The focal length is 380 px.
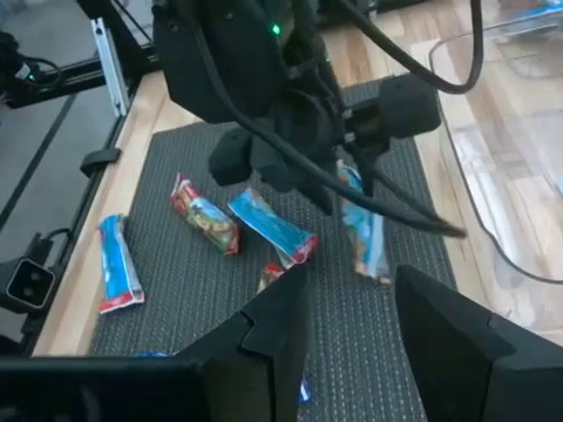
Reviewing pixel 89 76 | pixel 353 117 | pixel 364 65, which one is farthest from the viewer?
pixel 89 76

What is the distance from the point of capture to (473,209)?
35.1 centimetres

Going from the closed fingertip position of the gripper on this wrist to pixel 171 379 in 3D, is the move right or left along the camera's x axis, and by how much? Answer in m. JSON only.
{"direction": "left", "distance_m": 0.031}

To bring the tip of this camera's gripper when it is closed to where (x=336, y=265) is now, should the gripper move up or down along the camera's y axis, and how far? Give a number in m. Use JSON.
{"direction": "down", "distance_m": 0.033}

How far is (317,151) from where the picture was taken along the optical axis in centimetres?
23.5

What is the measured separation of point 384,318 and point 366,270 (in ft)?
0.147

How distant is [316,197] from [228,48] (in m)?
0.174

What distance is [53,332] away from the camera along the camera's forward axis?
42.4 centimetres

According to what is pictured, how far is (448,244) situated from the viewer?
1.110ft

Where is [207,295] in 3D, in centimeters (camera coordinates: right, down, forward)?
(-7.3, 8.5, 38.9)

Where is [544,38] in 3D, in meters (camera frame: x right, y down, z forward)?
(0.336, -0.221, 0.454)

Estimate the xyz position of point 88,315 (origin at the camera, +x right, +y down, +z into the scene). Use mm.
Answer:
(-203, 111, 421)

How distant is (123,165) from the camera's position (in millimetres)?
566

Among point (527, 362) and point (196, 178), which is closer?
point (527, 362)

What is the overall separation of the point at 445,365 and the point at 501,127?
1.332 feet

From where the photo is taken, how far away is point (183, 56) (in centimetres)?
19.2

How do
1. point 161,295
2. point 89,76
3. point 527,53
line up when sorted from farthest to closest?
point 89,76, point 527,53, point 161,295

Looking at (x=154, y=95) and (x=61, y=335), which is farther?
(x=154, y=95)

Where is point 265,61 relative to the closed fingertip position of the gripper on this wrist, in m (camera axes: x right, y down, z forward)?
(-0.028, -0.092, 0.080)

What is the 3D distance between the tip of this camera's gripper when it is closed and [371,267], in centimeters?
24.0

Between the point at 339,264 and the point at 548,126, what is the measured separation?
270mm

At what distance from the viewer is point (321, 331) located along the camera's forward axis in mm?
329

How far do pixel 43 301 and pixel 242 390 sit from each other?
475 millimetres

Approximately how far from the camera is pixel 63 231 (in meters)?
0.510

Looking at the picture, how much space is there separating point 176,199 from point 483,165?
0.345 meters

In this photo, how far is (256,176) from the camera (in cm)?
46.9

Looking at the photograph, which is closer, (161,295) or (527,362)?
(527,362)
